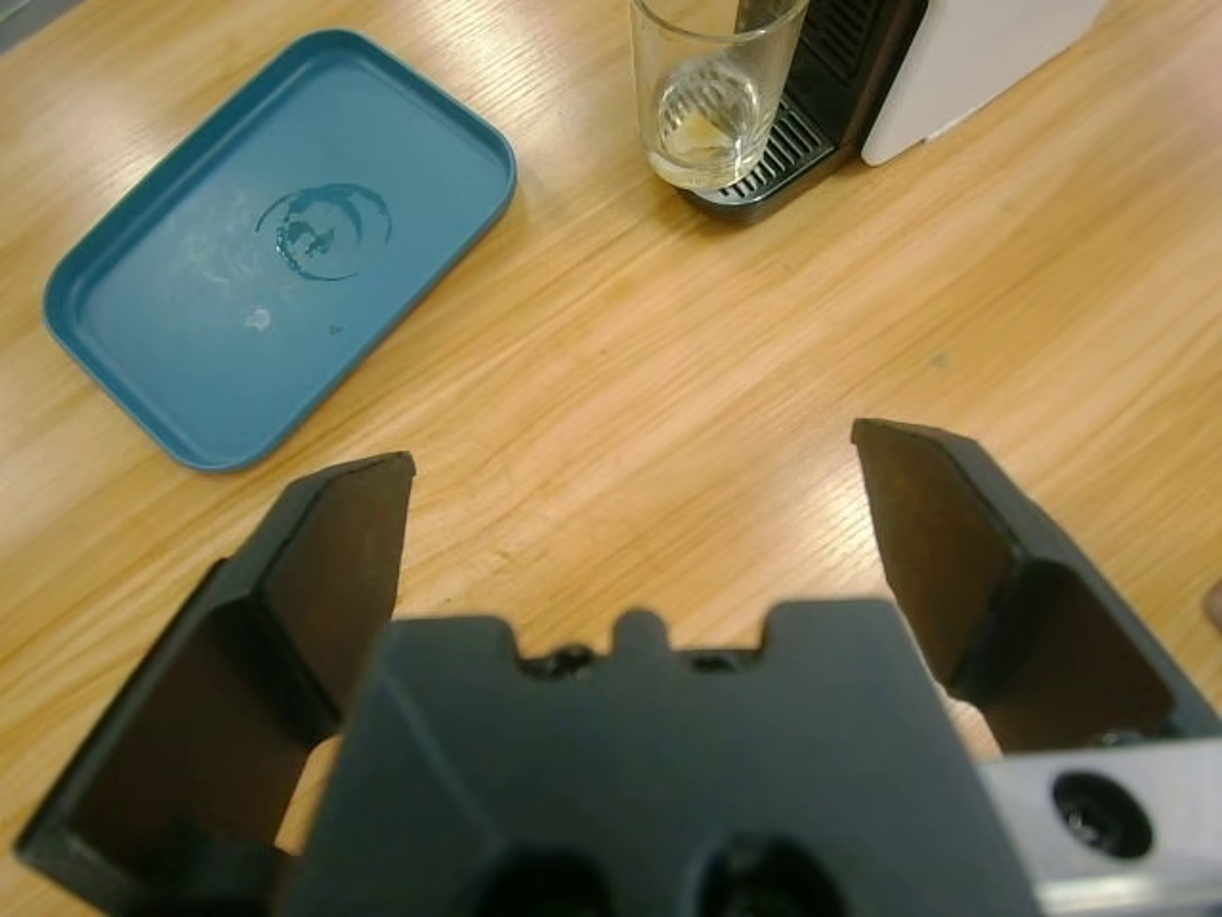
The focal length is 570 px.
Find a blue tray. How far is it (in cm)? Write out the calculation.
Position in the image: (264, 256)
Edge pixels: (118, 403), (434, 87)
Span in pixels = √((434 − 118)² + (403 − 87)²) = 447 px
Real span ≈ 24.1 cm
Distance from the camera = focal length × real span ÷ span in pixels = 570 × 24.1 ÷ 447 = 30.7 cm
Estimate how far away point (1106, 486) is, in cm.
27.9
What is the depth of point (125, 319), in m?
0.30
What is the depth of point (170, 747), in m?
0.06
